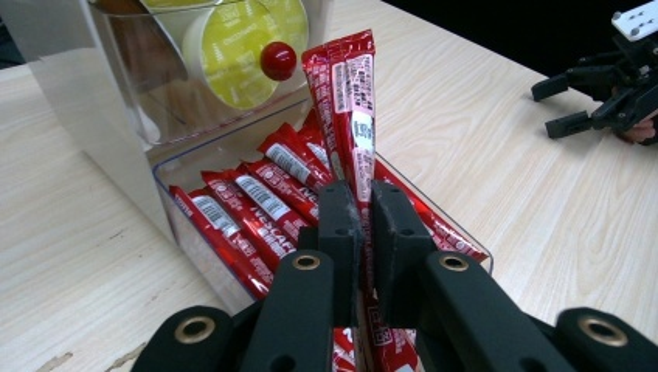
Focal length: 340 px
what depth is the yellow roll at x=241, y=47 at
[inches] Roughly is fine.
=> 6
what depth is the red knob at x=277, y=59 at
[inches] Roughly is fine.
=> 6
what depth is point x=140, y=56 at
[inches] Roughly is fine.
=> 5
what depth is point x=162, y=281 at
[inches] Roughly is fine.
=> 9
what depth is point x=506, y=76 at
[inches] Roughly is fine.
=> 20
